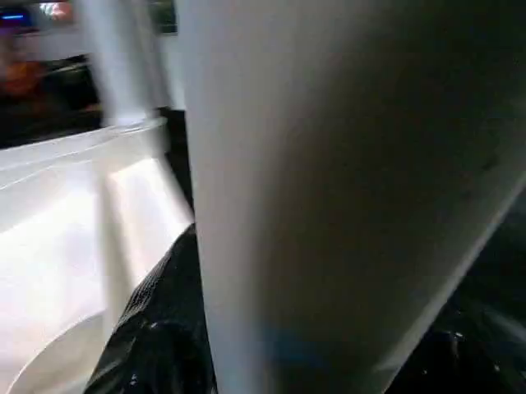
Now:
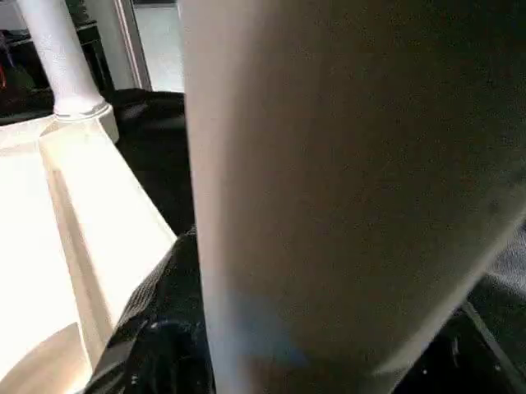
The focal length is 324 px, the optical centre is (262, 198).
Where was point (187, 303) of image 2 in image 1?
on the gripper
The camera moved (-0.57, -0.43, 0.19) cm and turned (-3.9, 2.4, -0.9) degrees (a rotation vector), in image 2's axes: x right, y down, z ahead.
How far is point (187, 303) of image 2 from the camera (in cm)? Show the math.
Same point in image 1: it moves with the camera, so can't triangulate
Estimated depth ≈ 6.6 cm
